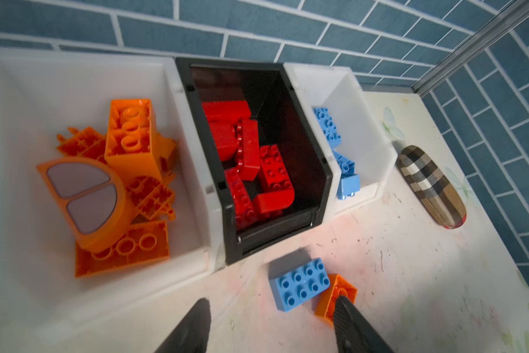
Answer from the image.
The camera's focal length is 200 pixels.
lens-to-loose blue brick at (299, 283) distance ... 8.6 inches
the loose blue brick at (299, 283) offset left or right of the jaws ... right by 1.2 inches
